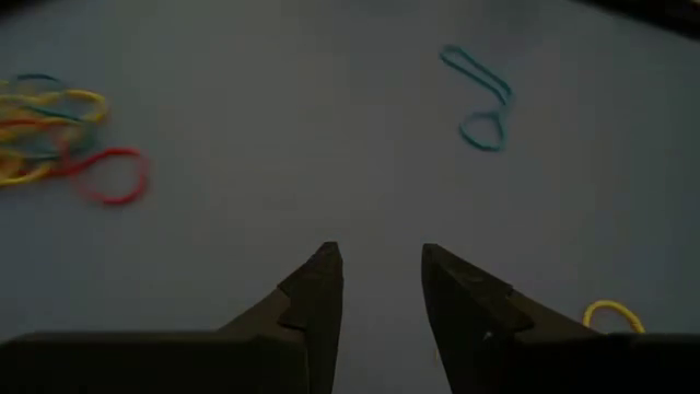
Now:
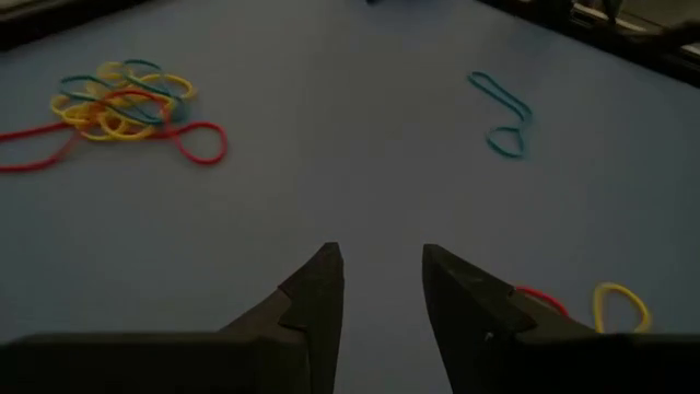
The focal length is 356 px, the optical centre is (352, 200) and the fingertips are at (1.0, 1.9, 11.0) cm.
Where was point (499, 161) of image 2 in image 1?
[477, 155]
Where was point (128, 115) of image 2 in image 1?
[16, 151]
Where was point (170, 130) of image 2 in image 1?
[70, 165]
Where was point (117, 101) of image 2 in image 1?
[3, 134]
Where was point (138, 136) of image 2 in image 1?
[29, 178]
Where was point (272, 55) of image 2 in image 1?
[203, 52]
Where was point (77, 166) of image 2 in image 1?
out of view
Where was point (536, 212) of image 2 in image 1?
[518, 218]
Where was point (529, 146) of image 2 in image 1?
[510, 135]
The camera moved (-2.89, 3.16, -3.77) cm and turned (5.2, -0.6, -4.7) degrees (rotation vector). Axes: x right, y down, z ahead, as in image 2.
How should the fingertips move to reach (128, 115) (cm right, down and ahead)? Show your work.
In image 1: (16, 151)
Lens distortion: small
Without the rotation = (16, 151) rotated by (-5.2, 0.6, 4.7) degrees = (31, 157)
Shift in x = 31 − 128 = -97 px
Pixels from centre = 31 − 352 = -321 px
Depth = (focal length × move right − pixels from centre × move ahead) ÷ shift = (356 × (-2.89) − (-321) × (-3.77)) ÷ (-97) = (-1028.84 − 1210.17) ÷ (-97) = -2239.01 ÷ (-97) = 23.1 cm
Right of the camera ≈ -14.7 cm
Down from the camera ≈ -5.6 cm
From the fingertips = (right, down, depth) − fingertips = (-14.7, -5.6, 23.1) − (1.0, 1.9, 11.0) = (-15.7, -7.5, 12.1) cm
Between the fingers? no
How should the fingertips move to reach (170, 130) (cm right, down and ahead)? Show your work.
In image 1: (70, 165)
Lens distortion: small
Without the rotation = (70, 165) rotated by (-5.2, 0.6, 4.7) degrees = (81, 175)
Shift in x = 81 − 170 = -89 px
Pixels from centre = 81 − 352 = -271 px
Depth = (focal length × move right − pixels from centre × move ahead) ÷ shift = (356 × (-2.89) − (-271) × (-3.77)) ÷ (-89) = (-1028.84 − 1021.67) ÷ (-89) = -2050.51 ÷ (-89) = 23.0 cm
Right of the camera = (x − centre x) × depth ÷ focal length = (170 − 352) × 23.0 ÷ 356 = -11.8 cm
Down from the camera = (y − centre y) × depth ÷ focal length = (130 − 200) × 23.0 ÷ 356 = -4.5 cm
From the fingertips = (right, down, depth) − fingertips = (-11.8, -4.5, 23.0) − (1.0, 1.9, 11.0) = (-12.8, -6.4, 12.0) cm
Between the fingers? no
